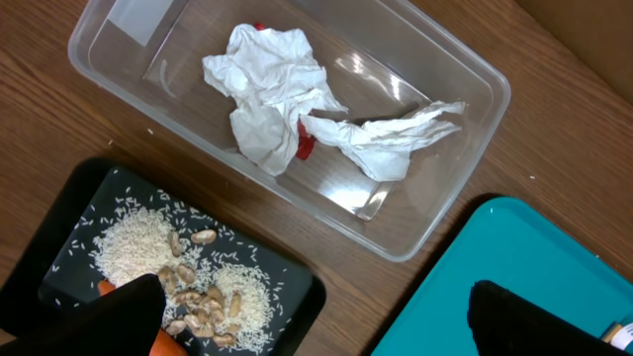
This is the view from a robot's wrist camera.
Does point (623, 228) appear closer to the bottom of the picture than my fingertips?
no
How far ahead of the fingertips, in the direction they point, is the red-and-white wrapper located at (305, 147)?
23.0 centimetres
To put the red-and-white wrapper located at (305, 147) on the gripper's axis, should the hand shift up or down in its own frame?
down
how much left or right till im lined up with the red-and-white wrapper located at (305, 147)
left by 1.3 centimetres
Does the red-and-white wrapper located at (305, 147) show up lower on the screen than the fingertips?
no
